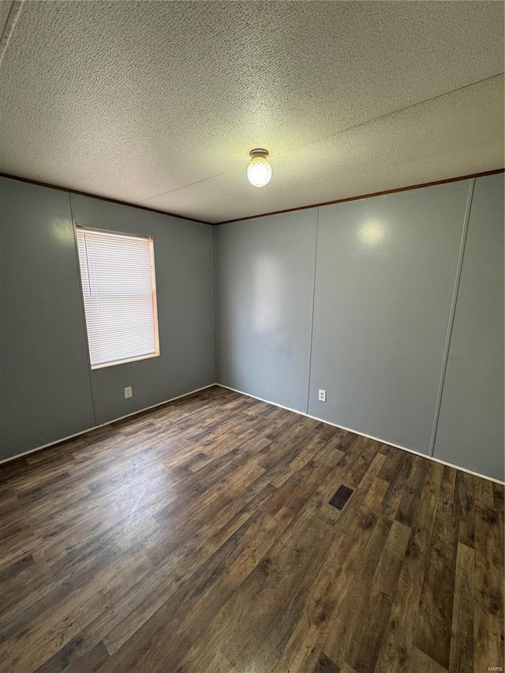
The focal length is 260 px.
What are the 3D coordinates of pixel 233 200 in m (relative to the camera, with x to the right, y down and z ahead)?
(-0.20, -1.39, 2.63)

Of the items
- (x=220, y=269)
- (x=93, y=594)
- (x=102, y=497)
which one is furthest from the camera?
(x=220, y=269)

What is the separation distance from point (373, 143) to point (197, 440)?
2768mm

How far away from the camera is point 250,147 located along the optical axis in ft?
5.24

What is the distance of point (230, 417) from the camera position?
3070mm

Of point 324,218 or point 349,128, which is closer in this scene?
point 349,128

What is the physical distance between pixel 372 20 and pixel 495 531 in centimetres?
265

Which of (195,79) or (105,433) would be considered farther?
(105,433)

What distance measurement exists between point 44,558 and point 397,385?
9.32 feet

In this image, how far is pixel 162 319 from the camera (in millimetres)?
3273

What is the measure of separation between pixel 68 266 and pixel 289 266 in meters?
2.26

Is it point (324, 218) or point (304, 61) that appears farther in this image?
point (324, 218)

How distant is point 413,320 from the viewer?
7.56ft

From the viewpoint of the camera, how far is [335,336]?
2771 mm

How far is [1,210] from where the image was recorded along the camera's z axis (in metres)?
2.04

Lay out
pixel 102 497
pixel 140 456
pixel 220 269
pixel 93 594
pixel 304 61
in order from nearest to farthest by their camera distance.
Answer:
pixel 304 61 < pixel 93 594 < pixel 102 497 < pixel 140 456 < pixel 220 269

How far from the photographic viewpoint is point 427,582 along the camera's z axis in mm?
1341

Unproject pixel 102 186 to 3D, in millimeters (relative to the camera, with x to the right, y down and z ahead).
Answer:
(-1330, -1334, 2291)

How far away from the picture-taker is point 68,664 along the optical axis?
1034 mm

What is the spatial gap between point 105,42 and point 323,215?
2.20 meters

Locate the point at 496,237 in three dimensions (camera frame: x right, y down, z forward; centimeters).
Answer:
(181, -73, 191)

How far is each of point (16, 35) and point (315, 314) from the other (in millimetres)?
2627

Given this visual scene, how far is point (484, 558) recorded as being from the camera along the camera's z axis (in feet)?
4.79
